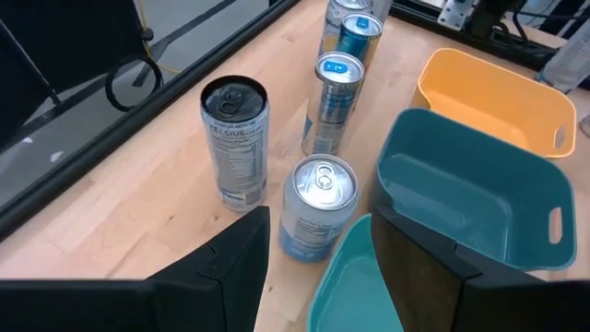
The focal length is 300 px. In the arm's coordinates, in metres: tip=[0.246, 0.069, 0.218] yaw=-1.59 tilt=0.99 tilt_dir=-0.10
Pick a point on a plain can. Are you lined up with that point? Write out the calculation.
Plain can: at (317, 207)
Spot straight below the gripper: (282, 326)
Offset right in the picture ≈ 0.018 m
Offset up in the picture ≈ 0.067 m
Picture right, in the arm's axes = (cos(yaw), sin(yaw)) = (cos(-1.59), sin(-1.59)) = (-0.019, -1.000)
Picture up, in the arm's axes = (-sin(yaw), cos(yaw)) = (1.000, -0.019)
Move = offset right × picture right + offset up × picture up = 0.018 × (-0.019, -1.000) + 0.067 × (1.000, -0.019) = (0.067, -0.019) m
New position = tip + move = (0.246, 0.069) + (0.067, -0.019) = (0.313, 0.050) m
Distance to move = √(0.067² + (-0.019)²) = 0.070 m
Lined up (within 0.02 m)? 0.070 ≥ 0.02, so no
